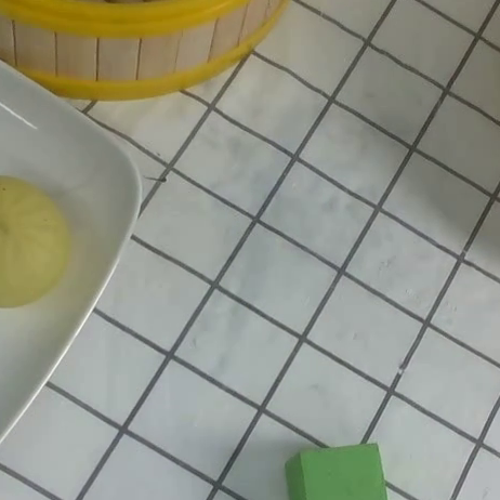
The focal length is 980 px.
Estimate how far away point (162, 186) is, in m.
0.472
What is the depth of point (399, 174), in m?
0.499
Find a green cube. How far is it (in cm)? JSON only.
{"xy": [338, 495], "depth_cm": 40.3}
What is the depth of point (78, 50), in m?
0.437
